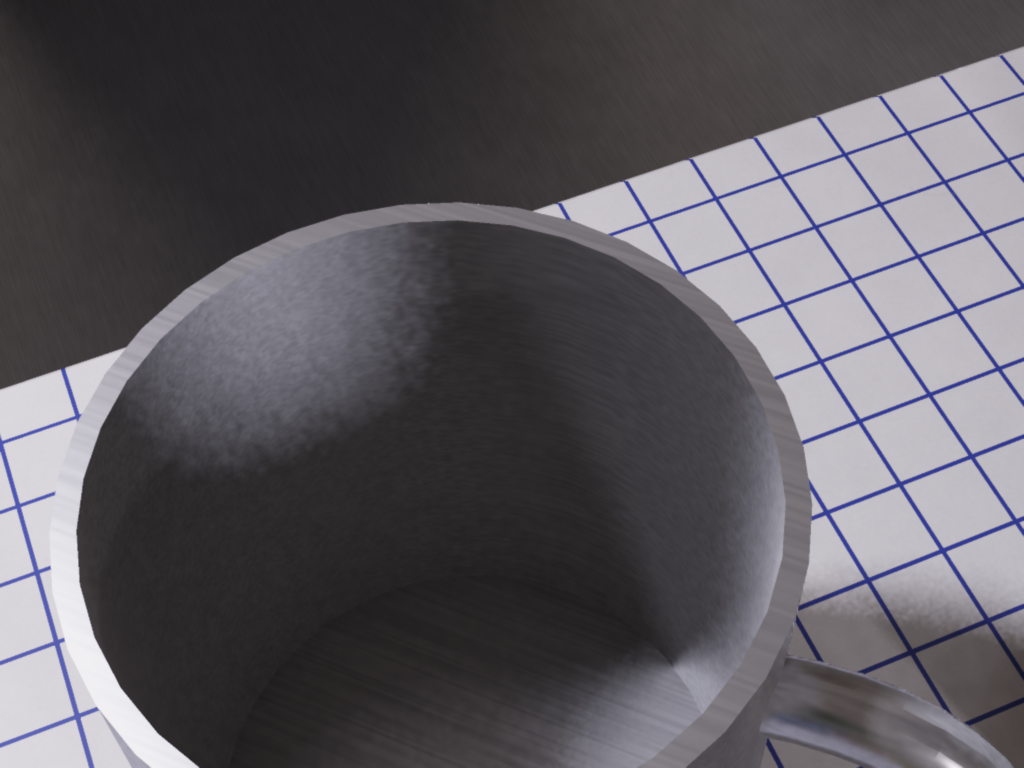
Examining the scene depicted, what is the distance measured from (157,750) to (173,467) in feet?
0.18

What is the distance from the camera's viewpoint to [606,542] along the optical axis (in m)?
0.27

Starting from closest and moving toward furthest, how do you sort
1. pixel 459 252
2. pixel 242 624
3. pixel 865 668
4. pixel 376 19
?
pixel 459 252 → pixel 242 624 → pixel 865 668 → pixel 376 19

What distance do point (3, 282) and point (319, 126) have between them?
27.5 cm

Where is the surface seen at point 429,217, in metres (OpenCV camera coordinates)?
(-0.011, -0.021, 0.215)

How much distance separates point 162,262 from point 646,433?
1.07 meters

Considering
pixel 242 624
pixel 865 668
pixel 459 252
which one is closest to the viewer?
pixel 459 252

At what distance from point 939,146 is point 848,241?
34 millimetres

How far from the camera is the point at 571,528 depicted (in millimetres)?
273

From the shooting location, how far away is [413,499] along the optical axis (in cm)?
27.0

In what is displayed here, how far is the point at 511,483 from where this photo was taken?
267mm

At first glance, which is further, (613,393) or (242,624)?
(242,624)

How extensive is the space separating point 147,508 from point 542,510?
0.07 metres

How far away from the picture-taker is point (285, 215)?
1290 millimetres

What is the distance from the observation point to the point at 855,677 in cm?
19.1

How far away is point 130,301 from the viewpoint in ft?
4.09

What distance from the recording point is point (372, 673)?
0.28 meters

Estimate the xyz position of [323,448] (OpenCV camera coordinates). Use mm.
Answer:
(-28, 10, 250)

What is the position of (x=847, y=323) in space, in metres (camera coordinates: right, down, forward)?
(0.066, -0.012, 0.327)

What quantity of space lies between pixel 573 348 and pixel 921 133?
0.506 ft

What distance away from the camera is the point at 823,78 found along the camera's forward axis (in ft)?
4.45

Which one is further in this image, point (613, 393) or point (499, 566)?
point (499, 566)

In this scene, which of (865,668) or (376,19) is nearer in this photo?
(865,668)
